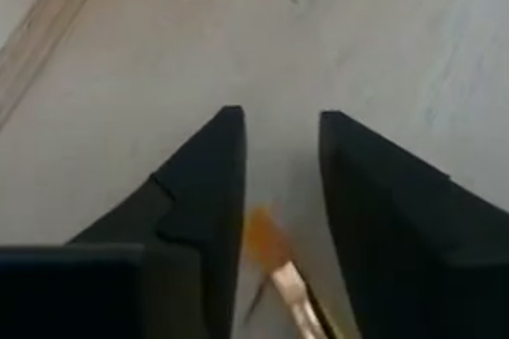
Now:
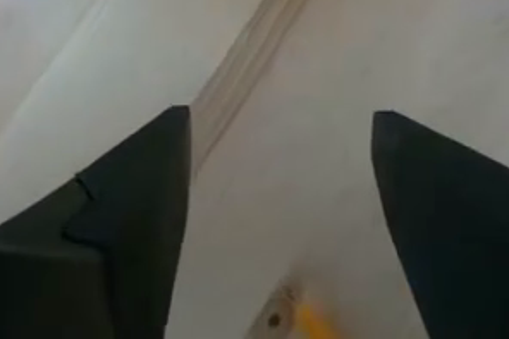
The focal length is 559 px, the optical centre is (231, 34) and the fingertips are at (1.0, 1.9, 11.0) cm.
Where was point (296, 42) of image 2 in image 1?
[82, 33]
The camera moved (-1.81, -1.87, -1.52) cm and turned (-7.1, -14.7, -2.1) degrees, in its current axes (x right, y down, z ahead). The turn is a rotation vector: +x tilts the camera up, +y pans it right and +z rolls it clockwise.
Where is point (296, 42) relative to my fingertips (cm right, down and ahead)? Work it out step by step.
In image 1: (82, 33)
Lens distortion: small
With the camera's turn undone = (82, 33) rotated by (7.1, 14.7, 2.1) degrees = (230, -39)
Disparity in y = -39 − 42 = -81 px
Pixels from centre = -39 − 34 = -73 px
Depth = (focal length × move down − pixels from centre × move ahead) / disparity = (559 × (-1.87) − (-73) × (-1.52)) / (-81) = (-1045.33 − 110.96) / (-81) = -1156.29 / (-81) = 14.3 cm
Right of the camera = (x − centre x) × depth / focal length = (296 − 231) × 14.3 / 559 = 1.7 cm
Down from the camera = (y − centre y) × depth / focal length = (42 − 34) × 14.3 / 559 = 0.2 cm
From the fingertips = (right, down, depth) − fingertips = (1.7, 0.2, 14.3) − (1.0, 1.9, 11.0) = (0.7, -1.7, 3.3) cm
Between the fingers? no
